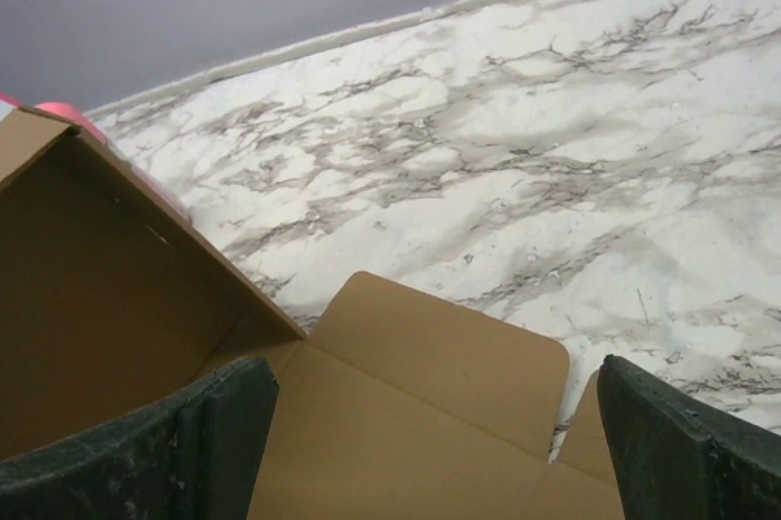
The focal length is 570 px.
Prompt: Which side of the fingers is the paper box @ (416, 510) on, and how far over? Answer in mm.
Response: 13 millimetres left

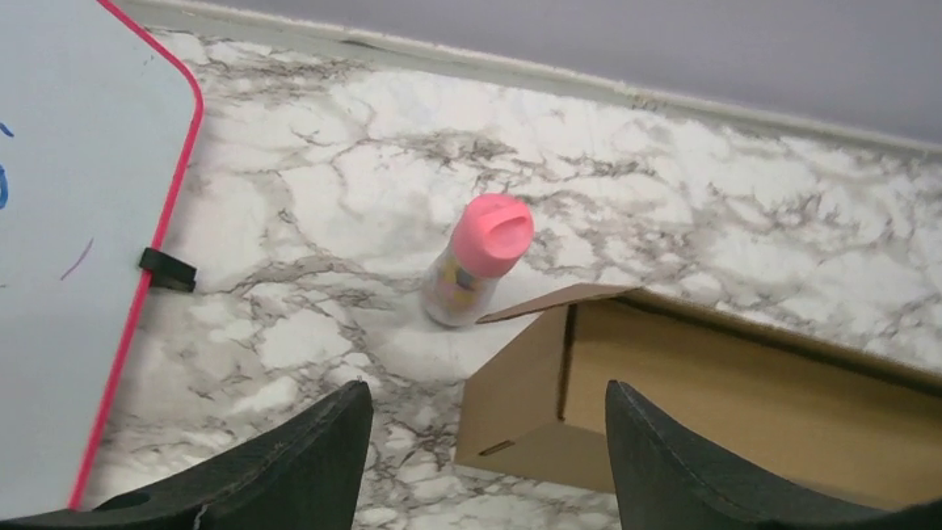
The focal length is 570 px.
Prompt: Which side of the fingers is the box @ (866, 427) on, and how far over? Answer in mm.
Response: 184 millimetres right

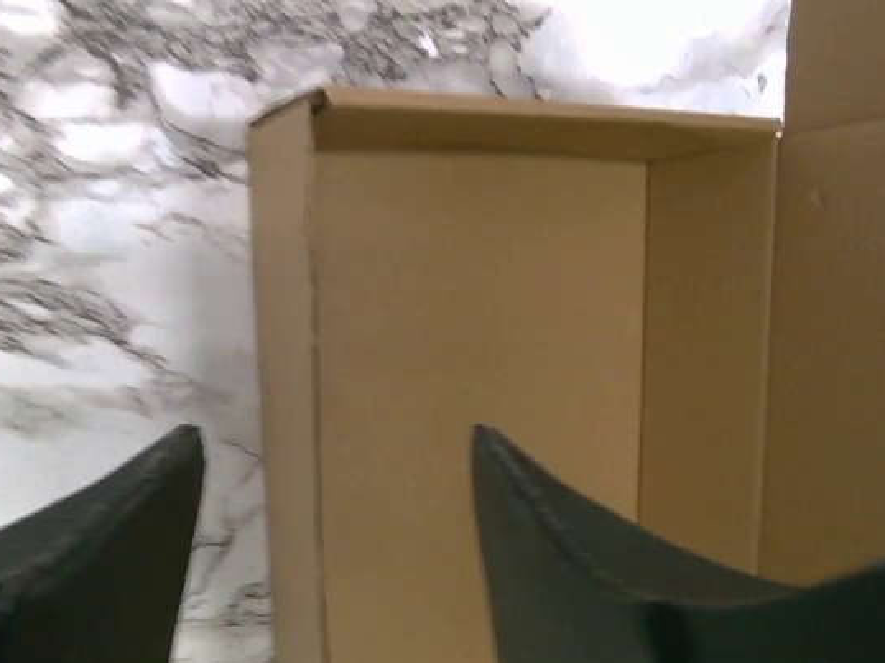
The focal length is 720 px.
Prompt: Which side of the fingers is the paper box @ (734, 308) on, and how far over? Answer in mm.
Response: 150 millimetres right

